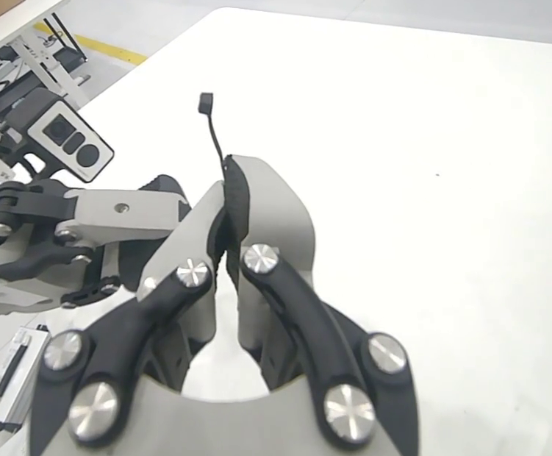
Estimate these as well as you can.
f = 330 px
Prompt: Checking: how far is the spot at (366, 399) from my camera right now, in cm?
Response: Somewhere near 6.5 cm.

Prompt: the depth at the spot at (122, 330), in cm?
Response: Estimated at 7.4 cm.

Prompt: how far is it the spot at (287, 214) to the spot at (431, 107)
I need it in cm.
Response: Around 33.5 cm, point to point.

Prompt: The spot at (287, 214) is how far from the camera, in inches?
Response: The spot at (287, 214) sits about 3.8 in away.

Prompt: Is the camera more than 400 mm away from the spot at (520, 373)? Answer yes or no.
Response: no

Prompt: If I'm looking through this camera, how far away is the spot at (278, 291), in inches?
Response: Looks like 3.2 in.

